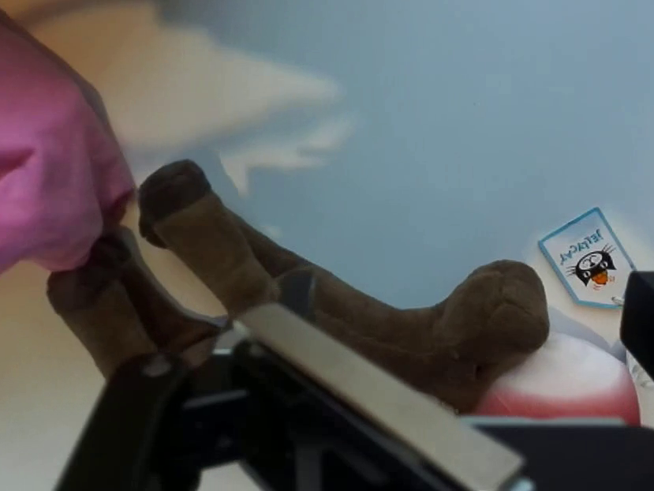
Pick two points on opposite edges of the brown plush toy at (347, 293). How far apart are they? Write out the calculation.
Real span ≈ 19.9 cm
Edges: (140, 230), (534, 351)
Apparent span = √((534 − 140)² + (351 − 230)²) = 412 px
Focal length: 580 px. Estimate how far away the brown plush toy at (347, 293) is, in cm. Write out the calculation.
Distance from the camera = focal length × real span / apparent span = 580 × 19.9 / 412 = 28.0 cm
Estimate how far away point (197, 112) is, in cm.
27.2
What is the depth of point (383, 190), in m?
0.28
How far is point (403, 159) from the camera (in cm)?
27.3
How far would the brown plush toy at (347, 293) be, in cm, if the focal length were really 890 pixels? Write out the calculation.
Distance from the camera = focal length × real span / apparent span = 890 × 19.9 / 412 = 43.0 cm
